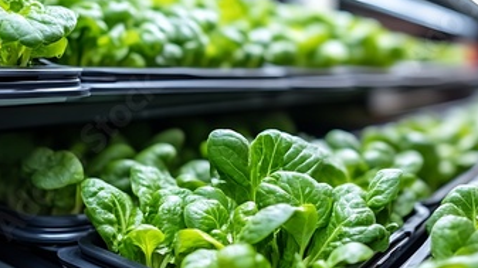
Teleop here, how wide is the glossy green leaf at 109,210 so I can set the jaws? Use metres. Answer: Approximately 0.037 metres.
